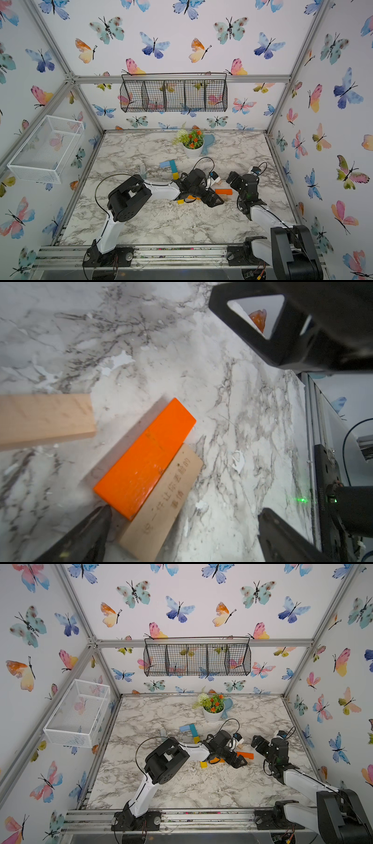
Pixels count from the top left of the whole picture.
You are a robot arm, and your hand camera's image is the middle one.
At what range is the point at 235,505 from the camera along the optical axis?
0.16 metres

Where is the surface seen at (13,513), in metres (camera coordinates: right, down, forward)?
(-0.089, 0.044, 0.077)

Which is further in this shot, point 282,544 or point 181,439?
point 181,439

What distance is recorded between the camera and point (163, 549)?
112 mm

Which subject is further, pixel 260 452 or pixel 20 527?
pixel 260 452

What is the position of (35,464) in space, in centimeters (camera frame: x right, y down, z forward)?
(-8.7, 2.3, 8.8)

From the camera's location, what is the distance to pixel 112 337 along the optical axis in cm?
14.1

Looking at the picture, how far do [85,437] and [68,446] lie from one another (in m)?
0.01

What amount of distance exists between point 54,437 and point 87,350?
0.07m

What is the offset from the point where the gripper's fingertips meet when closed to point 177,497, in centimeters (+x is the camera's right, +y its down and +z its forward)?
(-0.4, 0.0, 2.0)

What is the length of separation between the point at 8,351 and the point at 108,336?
2.65 inches

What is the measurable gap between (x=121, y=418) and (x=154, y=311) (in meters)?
0.13

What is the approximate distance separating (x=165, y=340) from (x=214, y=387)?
0.258 feet

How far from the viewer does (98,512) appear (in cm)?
8.4

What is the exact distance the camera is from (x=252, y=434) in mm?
216

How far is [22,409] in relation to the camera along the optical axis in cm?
8.2

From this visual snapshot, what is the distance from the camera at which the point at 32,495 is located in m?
0.08

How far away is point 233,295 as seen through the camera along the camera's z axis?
11.3 centimetres

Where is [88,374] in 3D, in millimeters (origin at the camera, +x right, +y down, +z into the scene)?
(-76, -34, 119)

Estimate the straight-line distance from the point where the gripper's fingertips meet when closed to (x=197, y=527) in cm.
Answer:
5.0

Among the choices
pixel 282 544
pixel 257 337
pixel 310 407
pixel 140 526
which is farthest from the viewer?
pixel 310 407

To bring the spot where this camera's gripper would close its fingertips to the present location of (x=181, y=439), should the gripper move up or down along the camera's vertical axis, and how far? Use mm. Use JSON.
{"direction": "up", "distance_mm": 38}

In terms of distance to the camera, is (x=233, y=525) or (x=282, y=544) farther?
(x=233, y=525)

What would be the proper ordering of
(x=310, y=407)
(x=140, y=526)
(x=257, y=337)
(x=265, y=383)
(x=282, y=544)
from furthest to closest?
1. (x=310, y=407)
2. (x=265, y=383)
3. (x=257, y=337)
4. (x=140, y=526)
5. (x=282, y=544)

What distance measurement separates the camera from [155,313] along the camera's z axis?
183mm

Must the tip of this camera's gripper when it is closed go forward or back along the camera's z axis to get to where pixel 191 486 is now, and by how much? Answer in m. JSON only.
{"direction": "forward", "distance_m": 0.029}

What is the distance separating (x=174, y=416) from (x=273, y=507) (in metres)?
0.17
